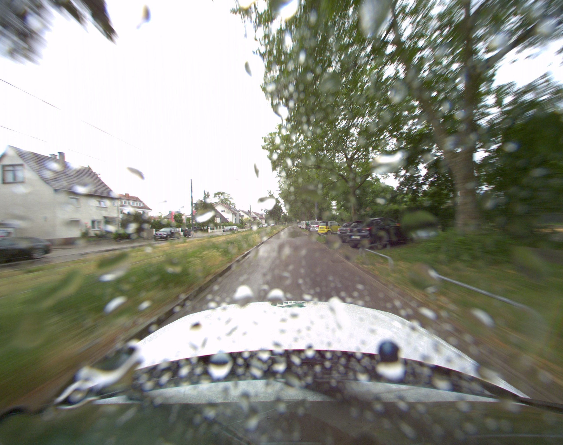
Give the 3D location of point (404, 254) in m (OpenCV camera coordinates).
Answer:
(4.32, 1.18, 7.66)

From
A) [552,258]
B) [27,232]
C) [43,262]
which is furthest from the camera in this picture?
[27,232]

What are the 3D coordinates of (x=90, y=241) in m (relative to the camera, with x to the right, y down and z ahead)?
(-23.81, 2.40, 25.69)

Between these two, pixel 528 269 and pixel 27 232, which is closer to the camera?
pixel 528 269

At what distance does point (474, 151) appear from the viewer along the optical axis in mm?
6415

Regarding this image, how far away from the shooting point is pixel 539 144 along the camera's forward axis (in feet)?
24.9

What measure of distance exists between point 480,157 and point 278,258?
12.2 m

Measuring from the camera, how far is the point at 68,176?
26108 millimetres

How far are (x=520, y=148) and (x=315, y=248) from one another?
971cm

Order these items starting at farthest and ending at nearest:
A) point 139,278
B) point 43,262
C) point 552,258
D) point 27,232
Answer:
point 27,232
point 43,262
point 552,258
point 139,278

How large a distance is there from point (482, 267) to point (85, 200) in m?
36.5

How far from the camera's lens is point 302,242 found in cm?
1579

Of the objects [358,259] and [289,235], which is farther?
[289,235]

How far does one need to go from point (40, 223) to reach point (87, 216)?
160 inches

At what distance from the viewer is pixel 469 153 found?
21.0ft

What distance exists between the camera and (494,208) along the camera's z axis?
9463 millimetres

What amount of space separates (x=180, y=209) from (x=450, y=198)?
4329 centimetres

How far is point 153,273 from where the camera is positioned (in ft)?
16.7

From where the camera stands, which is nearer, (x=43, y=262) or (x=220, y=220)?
(x=43, y=262)

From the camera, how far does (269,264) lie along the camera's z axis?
301 inches

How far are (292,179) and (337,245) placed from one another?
10.1 m

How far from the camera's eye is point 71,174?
2701 cm

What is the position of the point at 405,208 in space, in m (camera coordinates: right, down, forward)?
(9.54, -0.98, 16.70)
